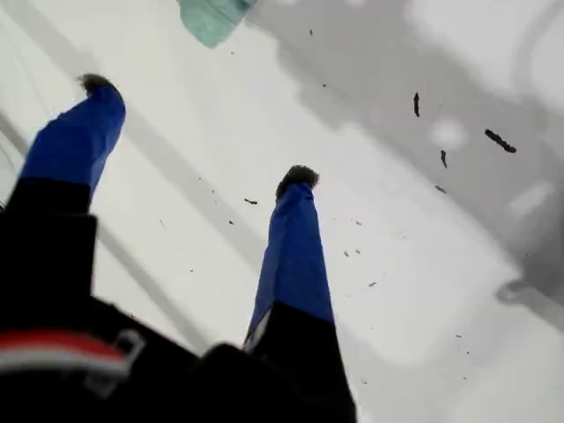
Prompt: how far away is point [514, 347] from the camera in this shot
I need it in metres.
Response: approx. 0.238 metres

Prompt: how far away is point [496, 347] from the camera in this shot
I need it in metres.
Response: approx. 0.244 metres

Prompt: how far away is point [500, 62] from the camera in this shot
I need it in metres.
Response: approx. 0.174 metres

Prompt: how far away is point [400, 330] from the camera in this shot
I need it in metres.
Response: approx. 0.275 metres

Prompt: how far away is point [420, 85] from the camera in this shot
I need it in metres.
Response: approx. 0.195 metres

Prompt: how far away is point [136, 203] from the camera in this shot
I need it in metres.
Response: approx. 0.360 metres

